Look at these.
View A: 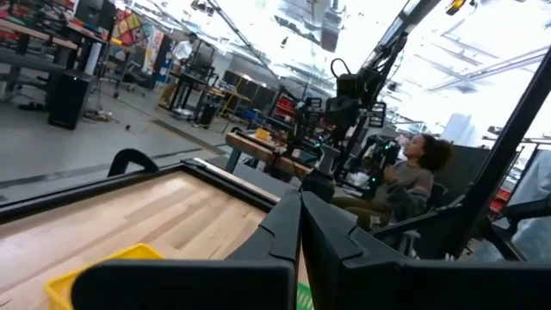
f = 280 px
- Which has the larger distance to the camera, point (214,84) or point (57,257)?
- Of point (214,84) and point (57,257), the one with the larger depth is point (214,84).
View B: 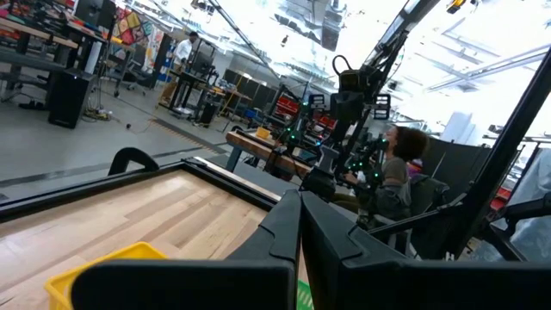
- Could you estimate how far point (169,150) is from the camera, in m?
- Along the camera's viewing axis, point (169,150) is 3.84 m out.
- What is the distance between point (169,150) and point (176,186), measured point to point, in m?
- Point (169,150) and point (176,186) sit about 3.42 m from each other.
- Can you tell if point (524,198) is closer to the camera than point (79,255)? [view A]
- no
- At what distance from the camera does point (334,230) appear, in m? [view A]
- The camera is separated from point (334,230) by 0.07 m.
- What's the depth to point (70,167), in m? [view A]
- The image puts point (70,167) at a depth of 2.31 m.
